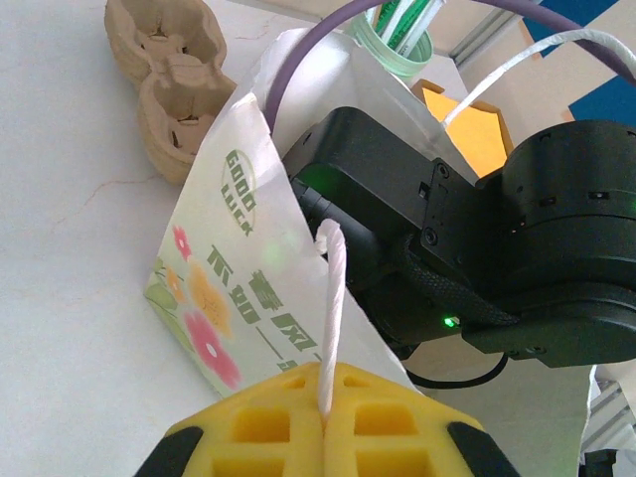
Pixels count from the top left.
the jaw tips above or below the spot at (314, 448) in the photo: above
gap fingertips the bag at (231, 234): 0.102 meters
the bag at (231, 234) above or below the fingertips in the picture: above
